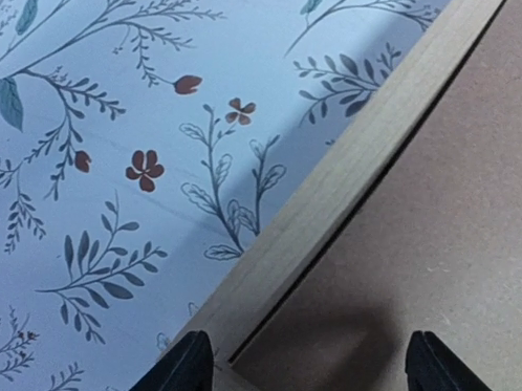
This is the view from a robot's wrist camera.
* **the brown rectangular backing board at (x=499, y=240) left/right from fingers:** 6.7 cm right
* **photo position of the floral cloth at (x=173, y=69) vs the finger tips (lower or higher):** higher
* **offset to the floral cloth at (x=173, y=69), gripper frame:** 5.9 cm left, 6.5 cm up and 8.4 cm forward
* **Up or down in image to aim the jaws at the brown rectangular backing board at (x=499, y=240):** up
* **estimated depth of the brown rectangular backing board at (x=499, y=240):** 11.3 cm
